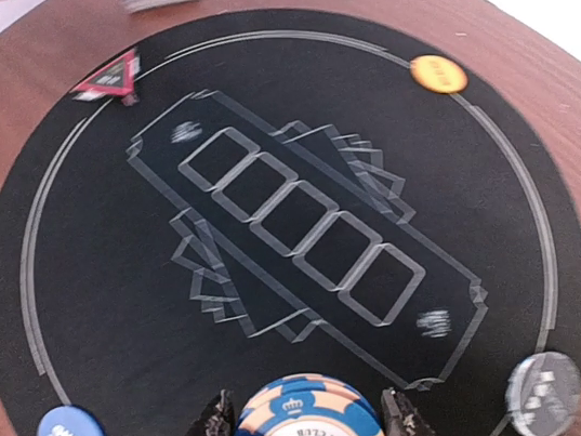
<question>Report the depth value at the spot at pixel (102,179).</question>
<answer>Around 24.6cm.</answer>
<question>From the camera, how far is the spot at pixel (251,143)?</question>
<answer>The depth is 26.3cm.</answer>
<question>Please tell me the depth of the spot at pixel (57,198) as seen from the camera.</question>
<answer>23.8cm or so.</answer>
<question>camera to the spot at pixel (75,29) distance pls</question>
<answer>Depth: 33.5cm.</answer>
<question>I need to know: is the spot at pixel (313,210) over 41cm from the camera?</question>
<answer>no</answer>
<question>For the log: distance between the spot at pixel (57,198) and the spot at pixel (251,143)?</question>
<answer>Estimated: 15.4cm.</answer>
